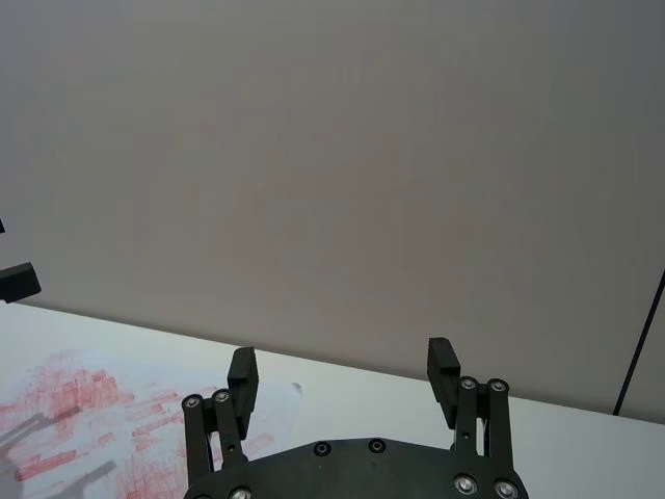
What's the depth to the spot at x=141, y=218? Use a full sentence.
The depth at the spot at x=141, y=218 is 0.450 meters.
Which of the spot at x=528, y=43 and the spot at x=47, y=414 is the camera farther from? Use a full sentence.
Of the spot at x=528, y=43 and the spot at x=47, y=414, the one with the larger depth is the spot at x=47, y=414.
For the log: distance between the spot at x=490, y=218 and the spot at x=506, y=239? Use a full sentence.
In the real scene, the spot at x=490, y=218 and the spot at x=506, y=239 are separated by 0.023 meters, point to point.
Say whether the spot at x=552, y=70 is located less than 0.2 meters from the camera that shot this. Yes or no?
No.
